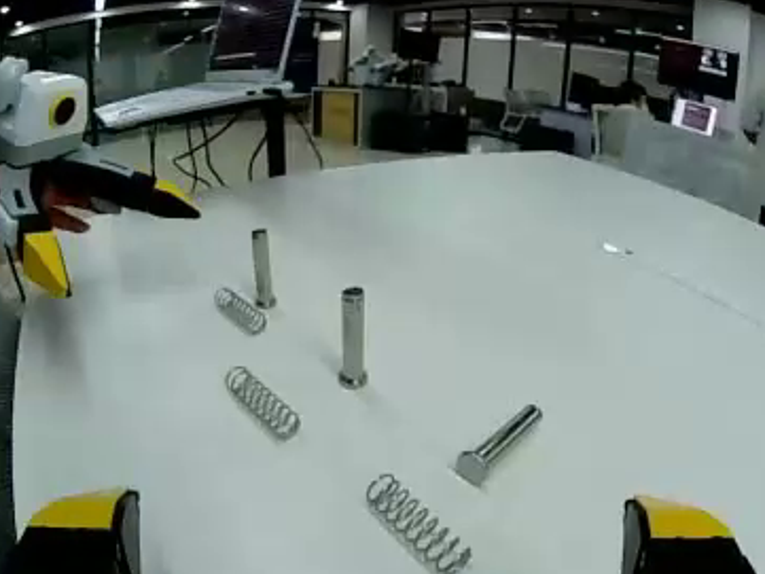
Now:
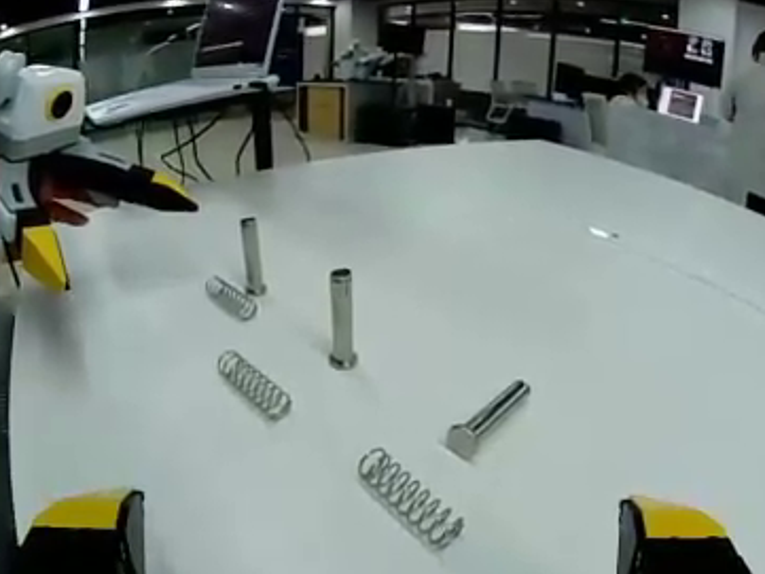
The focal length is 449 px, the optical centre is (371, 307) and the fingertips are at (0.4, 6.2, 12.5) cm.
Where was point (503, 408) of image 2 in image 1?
[514, 434]
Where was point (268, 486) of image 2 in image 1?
[273, 507]
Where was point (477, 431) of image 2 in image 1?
[488, 457]
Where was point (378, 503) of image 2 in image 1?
[385, 529]
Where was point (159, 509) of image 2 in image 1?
[158, 515]
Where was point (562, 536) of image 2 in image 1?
[570, 566]
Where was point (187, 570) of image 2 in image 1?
out of view
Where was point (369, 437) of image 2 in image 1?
[378, 461]
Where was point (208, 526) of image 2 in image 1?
[212, 544]
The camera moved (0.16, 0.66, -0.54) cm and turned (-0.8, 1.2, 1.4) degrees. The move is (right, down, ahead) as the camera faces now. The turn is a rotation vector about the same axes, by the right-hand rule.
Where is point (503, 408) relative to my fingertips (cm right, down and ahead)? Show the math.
In image 1: (514, 434)
Lens distortion: too large to triangulate
Depth by eye ≈ 21.9 cm
Right of the camera ≈ 6.8 cm
Down from the camera ≈ 5.2 cm
Offset = (right, down, depth) - fingertips = (6.8, 5.2, 21.9) - (0.4, 6.2, 12.5) = (6.4, -1.0, 9.4) cm
Would closing now pinch that exact spot? no
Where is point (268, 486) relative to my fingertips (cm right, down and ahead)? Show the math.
In image 1: (273, 507)
Lens distortion: too large to triangulate
Depth by eye ≈ 18.4 cm
Right of the camera ≈ -4.6 cm
Down from the camera ≈ 7.9 cm
Offset = (right, down, depth) - fingertips = (-4.6, 7.9, 18.4) - (0.4, 6.2, 12.5) = (-5.0, 1.7, 5.9) cm
Would closing now pinch that exact spot? no
